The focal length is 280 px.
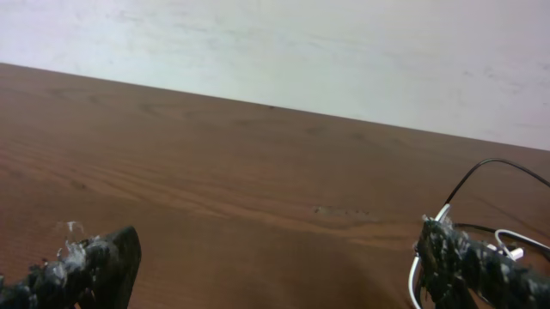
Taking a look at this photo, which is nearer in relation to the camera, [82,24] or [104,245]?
[104,245]

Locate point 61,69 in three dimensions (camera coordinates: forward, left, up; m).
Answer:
(0.638, 0.488, 0.195)

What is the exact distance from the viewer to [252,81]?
58.0 cm

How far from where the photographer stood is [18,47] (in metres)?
0.631

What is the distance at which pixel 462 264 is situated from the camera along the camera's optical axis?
73 mm

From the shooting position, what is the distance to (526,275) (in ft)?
0.204

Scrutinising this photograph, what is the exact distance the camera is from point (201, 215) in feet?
1.063

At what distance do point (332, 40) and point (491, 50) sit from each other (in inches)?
10.95

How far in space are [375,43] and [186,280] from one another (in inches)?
19.20

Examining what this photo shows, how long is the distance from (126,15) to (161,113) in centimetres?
22.1

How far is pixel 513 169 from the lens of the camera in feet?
1.613

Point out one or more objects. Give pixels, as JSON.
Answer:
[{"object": "black cable", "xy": [487, 160]}, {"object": "white cable", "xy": [412, 280]}]

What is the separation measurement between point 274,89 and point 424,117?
31.1 centimetres

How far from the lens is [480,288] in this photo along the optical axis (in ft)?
0.221

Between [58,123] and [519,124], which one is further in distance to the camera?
[519,124]

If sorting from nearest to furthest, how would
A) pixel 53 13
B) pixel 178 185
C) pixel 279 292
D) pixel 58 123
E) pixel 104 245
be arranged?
pixel 104 245, pixel 279 292, pixel 178 185, pixel 58 123, pixel 53 13

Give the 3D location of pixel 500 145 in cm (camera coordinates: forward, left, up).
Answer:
(56.5, -46.7, 1.6)

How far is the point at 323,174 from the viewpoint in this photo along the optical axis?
1.374ft
